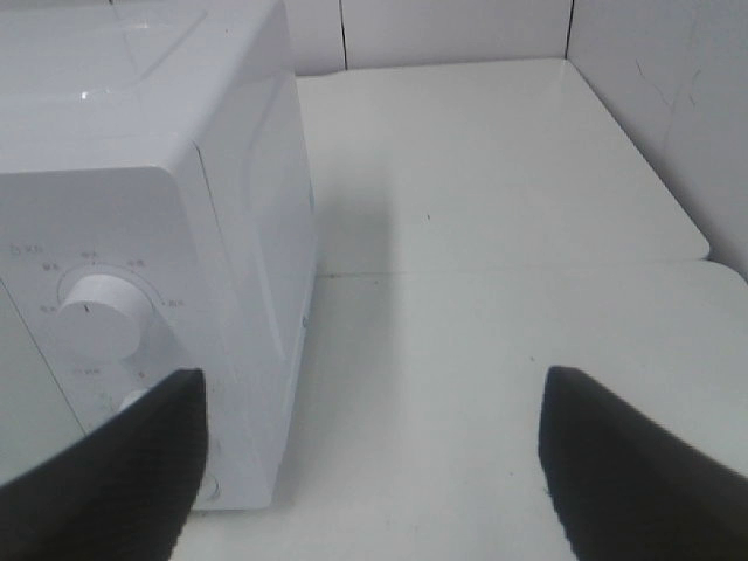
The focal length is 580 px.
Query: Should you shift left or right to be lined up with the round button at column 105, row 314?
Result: left
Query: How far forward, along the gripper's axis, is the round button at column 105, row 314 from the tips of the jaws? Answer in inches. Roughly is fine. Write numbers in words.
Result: five inches
